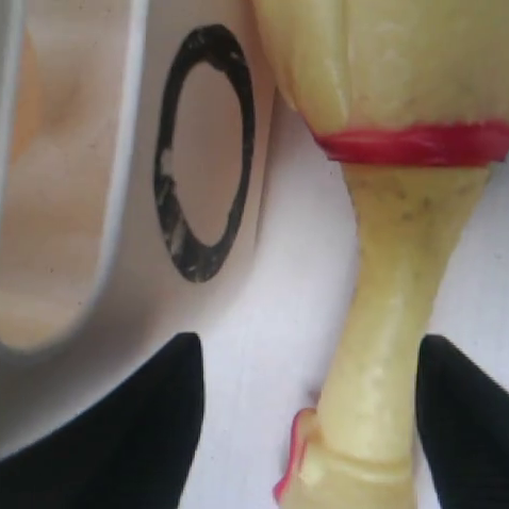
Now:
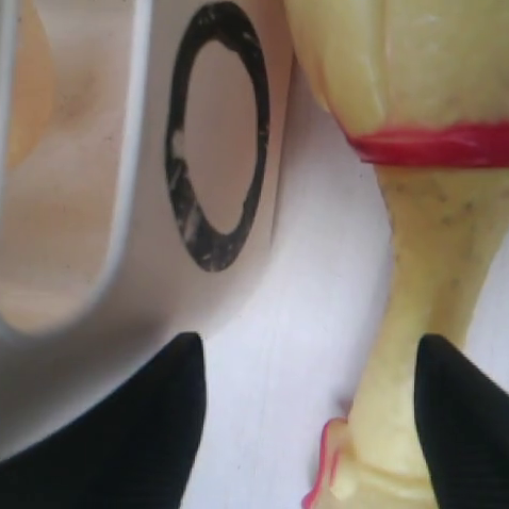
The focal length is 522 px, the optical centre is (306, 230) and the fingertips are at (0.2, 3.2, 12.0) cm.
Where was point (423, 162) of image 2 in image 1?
[384, 160]
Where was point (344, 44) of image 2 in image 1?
[310, 49]
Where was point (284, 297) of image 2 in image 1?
[264, 297]
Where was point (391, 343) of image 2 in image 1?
[355, 333]
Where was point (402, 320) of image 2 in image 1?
[366, 310]
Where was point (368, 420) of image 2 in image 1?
[335, 408]
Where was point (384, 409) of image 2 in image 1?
[350, 397]
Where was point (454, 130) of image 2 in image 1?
[412, 131]
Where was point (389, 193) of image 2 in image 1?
[354, 190]
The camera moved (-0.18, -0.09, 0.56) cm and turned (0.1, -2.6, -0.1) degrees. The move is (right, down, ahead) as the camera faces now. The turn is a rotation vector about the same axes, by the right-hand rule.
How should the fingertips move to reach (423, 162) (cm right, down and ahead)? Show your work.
Match in image 1: (384, 160)
Lens distortion: small, but the parallax is too slight for a reliable depth
Depth by eye ≈ 11.2 cm
Right of the camera = (x - centre x) * depth / focal length = (423 - 306) * 11.2 / 522 = 2.5 cm
Down from the camera = (y - centre y) * depth / focal length = (162 - 230) * 11.2 / 522 = -1.5 cm
From the fingertips = (right, down, depth) - fingertips = (2.5, -1.5, 11.2) - (0.2, 3.2, 12.0) = (2.3, -4.7, -0.8) cm
Is that point where the fingertips would close? no
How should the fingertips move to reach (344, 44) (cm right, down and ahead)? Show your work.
Match in image 1: (310, 49)
Lens distortion: small, but the parallax is too slight for a reliable depth
Depth by eye ≈ 11.0 cm
Right of the camera = (x - centre x) * depth / focal length = (344 - 306) * 11.0 / 522 = 0.8 cm
Down from the camera = (y - centre y) * depth / focal length = (44 - 230) * 11.0 / 522 = -3.9 cm
From the fingertips = (right, down, depth) - fingertips = (0.8, -3.9, 11.0) - (0.2, 3.2, 12.0) = (0.6, -7.1, -1.0) cm
Is that point where the fingertips would close? no
